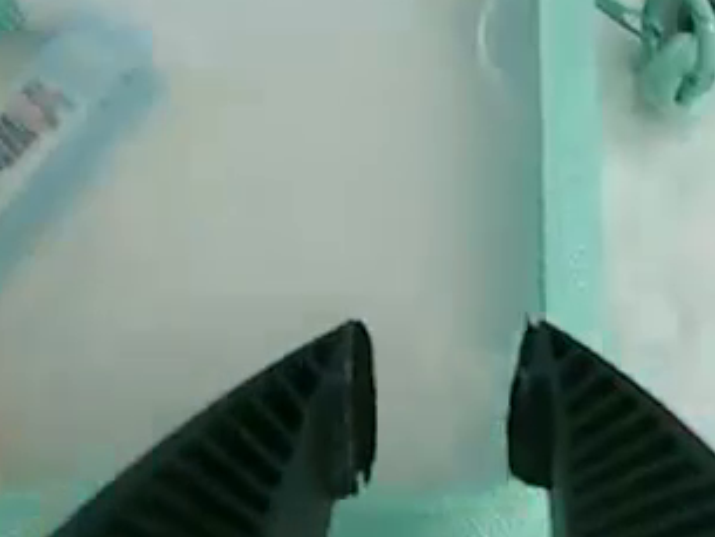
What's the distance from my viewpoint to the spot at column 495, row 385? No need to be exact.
The camera is 21 cm from the spot at column 495, row 385.
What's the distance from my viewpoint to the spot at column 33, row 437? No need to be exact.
The camera is 21 cm from the spot at column 33, row 437.
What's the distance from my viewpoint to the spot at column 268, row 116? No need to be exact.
The camera is 24 cm from the spot at column 268, row 116.
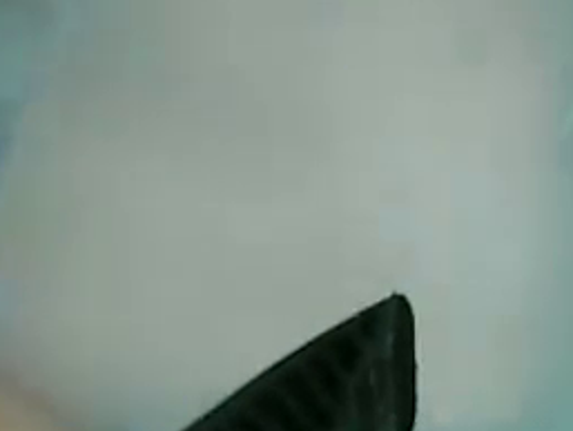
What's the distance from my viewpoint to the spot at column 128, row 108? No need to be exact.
The camera is 16 cm from the spot at column 128, row 108.
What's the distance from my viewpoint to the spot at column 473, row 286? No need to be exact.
The camera is 17 cm from the spot at column 473, row 286.
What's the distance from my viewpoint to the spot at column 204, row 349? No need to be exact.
The camera is 18 cm from the spot at column 204, row 349.
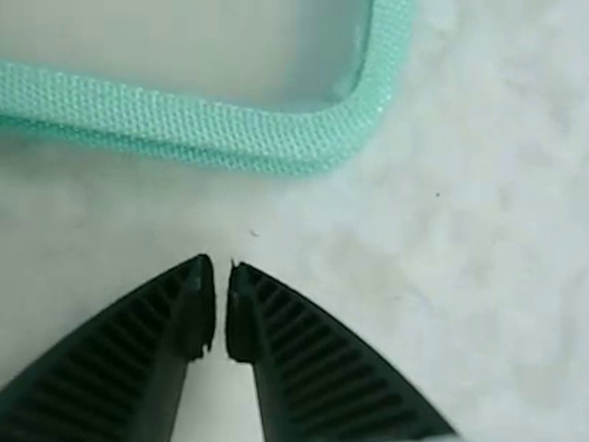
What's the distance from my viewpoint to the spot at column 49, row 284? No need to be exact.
The camera is 16 cm from the spot at column 49, row 284.
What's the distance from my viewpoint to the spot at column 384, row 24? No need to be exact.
The camera is 17 cm from the spot at column 384, row 24.
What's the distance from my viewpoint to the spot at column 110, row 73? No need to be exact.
The camera is 17 cm from the spot at column 110, row 73.
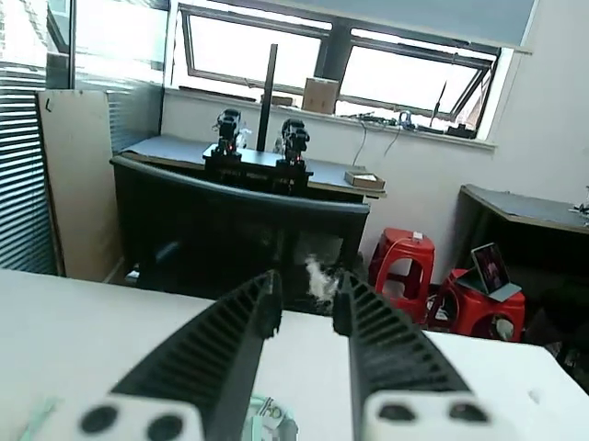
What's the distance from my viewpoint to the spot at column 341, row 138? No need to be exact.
The camera is 243 cm from the spot at column 341, row 138.
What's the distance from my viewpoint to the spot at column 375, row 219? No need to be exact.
The camera is 259 cm from the spot at column 375, row 219.
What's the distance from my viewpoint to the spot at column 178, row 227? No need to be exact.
The camera is 80 cm from the spot at column 178, row 227.
